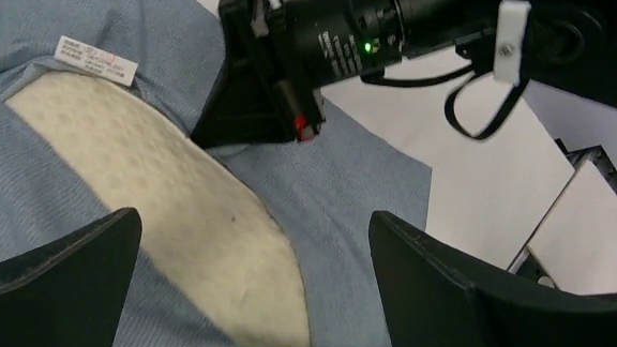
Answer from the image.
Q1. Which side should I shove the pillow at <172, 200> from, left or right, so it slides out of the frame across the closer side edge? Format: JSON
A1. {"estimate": "right"}

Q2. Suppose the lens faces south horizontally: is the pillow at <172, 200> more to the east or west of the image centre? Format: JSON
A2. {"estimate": "east"}

